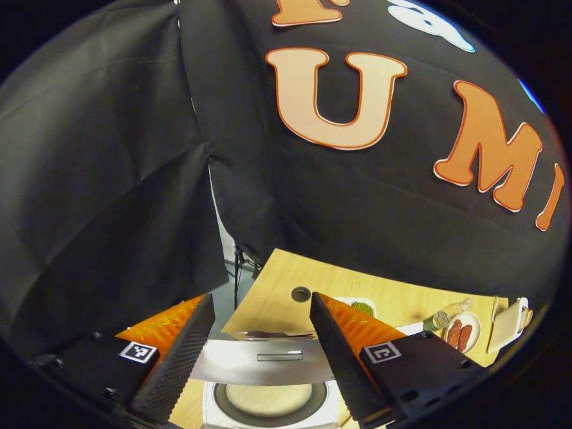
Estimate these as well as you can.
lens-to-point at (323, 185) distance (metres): 0.598
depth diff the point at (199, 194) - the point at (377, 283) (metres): 0.188
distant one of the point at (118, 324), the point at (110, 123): point at (118, 324)
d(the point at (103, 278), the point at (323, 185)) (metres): 0.729
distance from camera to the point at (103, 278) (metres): 0.386
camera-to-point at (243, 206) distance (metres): 0.857
